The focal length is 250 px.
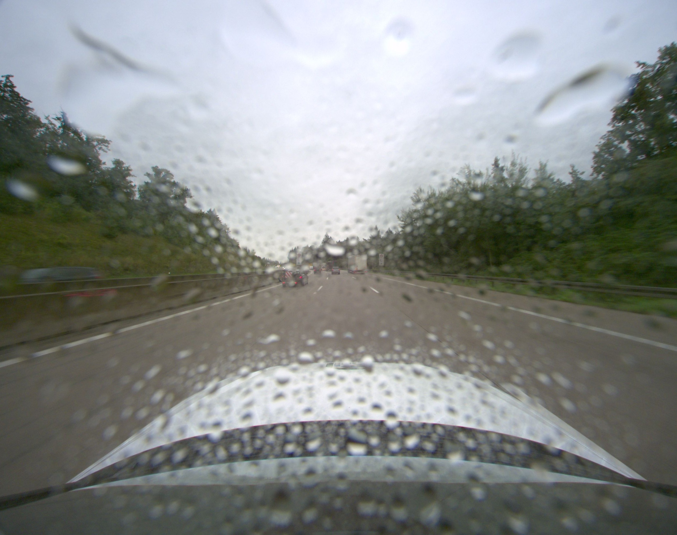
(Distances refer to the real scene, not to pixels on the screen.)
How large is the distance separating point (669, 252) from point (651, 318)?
655 centimetres

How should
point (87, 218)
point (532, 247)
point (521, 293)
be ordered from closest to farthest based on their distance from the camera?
1. point (521, 293)
2. point (532, 247)
3. point (87, 218)

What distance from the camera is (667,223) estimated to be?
12356 millimetres

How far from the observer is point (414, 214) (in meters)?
43.3

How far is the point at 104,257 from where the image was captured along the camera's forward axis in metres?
35.6

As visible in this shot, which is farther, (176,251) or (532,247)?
(176,251)

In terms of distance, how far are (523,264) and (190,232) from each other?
76.9 metres

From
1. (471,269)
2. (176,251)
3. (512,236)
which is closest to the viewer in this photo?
(512,236)

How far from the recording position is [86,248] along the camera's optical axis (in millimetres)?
34114

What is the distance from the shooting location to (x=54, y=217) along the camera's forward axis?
37000mm

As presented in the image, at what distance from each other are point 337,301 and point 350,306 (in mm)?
1346

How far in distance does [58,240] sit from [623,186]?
179 ft

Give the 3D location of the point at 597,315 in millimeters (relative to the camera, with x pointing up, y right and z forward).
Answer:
(-1429, 7381, 7347)

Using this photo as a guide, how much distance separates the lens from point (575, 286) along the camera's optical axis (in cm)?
1046

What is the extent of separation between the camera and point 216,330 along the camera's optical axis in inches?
251

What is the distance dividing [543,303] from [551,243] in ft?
44.2

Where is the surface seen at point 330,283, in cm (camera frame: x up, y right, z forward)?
(-165, -116, 2382)

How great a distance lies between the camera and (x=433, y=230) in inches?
1530

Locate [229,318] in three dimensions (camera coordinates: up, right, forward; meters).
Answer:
(-1.61, -3.54, 7.91)

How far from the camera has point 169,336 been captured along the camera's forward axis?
19.1 ft

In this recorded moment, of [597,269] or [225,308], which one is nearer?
[225,308]

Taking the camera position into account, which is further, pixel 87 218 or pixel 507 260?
pixel 87 218

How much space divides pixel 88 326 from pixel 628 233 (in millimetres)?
23022
